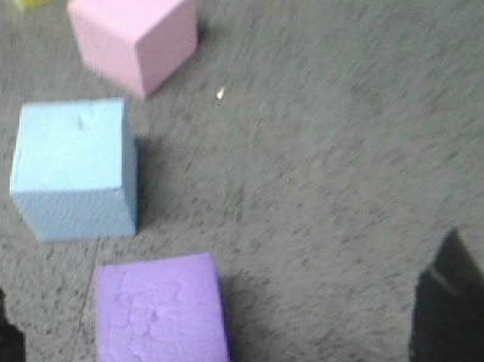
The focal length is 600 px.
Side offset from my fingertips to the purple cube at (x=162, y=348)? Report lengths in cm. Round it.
2 centimetres left
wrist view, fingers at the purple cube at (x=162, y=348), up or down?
Down
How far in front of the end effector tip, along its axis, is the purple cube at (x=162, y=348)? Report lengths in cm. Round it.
13 centimetres
